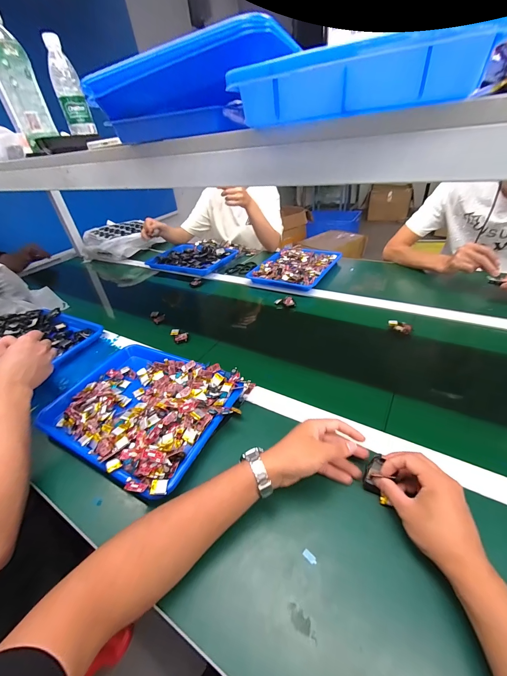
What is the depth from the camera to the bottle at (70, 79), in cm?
64.7
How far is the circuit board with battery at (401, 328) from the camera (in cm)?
67.1
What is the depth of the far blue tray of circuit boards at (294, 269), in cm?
100.4
